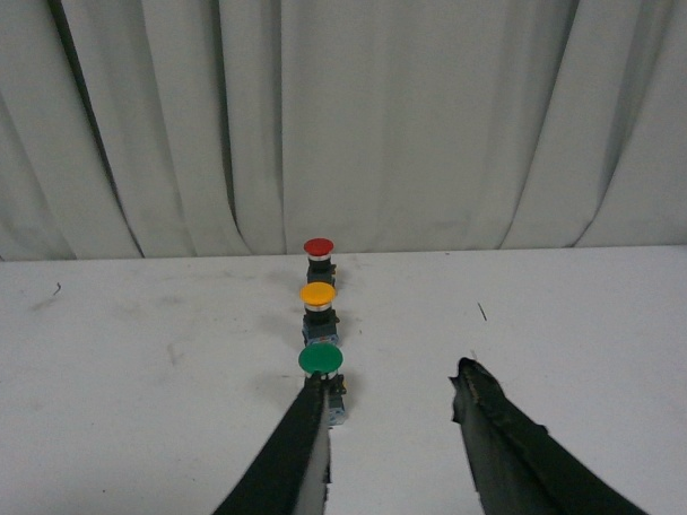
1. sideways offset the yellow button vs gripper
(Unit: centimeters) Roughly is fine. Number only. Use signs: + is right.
-3
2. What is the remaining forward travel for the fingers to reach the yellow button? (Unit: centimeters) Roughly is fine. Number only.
32
